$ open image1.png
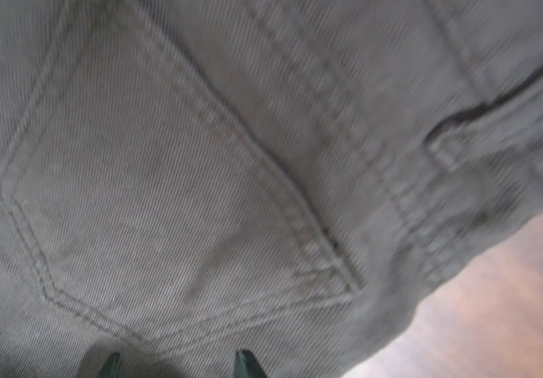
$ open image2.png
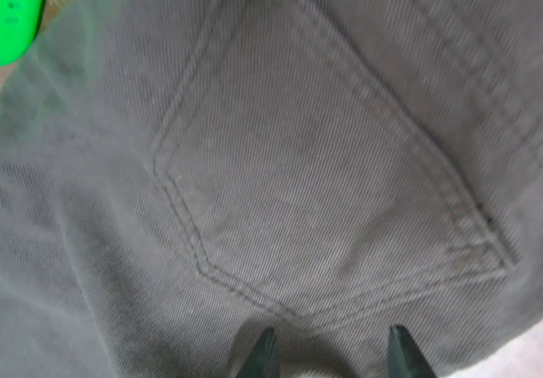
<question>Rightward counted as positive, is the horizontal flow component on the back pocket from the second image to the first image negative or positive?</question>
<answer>negative</answer>
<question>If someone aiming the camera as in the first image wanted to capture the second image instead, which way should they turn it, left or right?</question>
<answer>left</answer>
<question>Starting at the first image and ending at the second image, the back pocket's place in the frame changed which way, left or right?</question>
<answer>right</answer>
